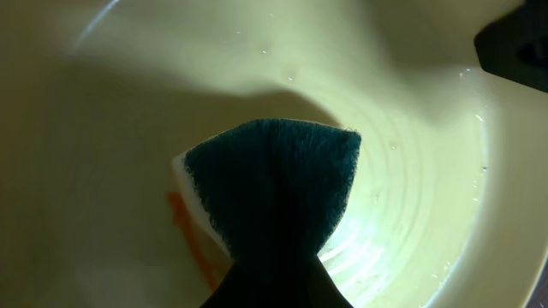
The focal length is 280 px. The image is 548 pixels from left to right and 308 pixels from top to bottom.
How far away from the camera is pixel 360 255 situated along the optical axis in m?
0.12

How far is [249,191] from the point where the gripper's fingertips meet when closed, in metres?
0.03

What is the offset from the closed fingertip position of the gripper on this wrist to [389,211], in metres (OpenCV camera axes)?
(0.050, -0.009, 0.025)

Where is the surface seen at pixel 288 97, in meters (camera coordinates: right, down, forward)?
(0.004, -0.020, 0.098)

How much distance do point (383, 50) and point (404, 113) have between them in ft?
0.09

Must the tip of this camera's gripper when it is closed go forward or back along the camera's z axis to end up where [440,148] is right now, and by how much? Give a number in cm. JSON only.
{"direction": "forward", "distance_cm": 2.8}

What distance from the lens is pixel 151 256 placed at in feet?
0.30

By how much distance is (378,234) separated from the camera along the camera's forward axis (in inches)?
4.75

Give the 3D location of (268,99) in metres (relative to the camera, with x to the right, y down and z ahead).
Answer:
(-0.003, -0.019, 0.096)

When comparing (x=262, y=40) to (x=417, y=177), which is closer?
(x=262, y=40)

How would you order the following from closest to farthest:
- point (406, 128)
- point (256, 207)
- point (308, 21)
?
1. point (256, 207)
2. point (308, 21)
3. point (406, 128)

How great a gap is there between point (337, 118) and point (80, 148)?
8.5 centimetres

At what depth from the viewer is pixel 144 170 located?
8.6cm

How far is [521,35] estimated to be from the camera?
0.08m

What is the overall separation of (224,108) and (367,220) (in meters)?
0.07

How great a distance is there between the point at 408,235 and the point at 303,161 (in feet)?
0.26

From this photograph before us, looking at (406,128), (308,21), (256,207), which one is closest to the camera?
(256,207)

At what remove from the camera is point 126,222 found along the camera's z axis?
0.09 m

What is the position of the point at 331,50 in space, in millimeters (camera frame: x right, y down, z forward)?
(20, -37, 98)

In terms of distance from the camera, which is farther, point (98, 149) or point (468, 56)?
point (468, 56)

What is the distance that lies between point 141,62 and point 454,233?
151mm

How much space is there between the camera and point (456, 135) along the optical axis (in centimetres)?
12.4

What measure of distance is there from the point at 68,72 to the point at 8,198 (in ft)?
0.13

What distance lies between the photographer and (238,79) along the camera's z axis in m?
0.09

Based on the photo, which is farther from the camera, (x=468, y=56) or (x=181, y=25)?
(x=468, y=56)

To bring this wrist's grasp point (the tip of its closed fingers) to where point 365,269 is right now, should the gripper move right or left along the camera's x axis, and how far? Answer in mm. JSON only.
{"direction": "right", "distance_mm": 40}

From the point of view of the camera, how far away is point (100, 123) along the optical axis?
81 mm
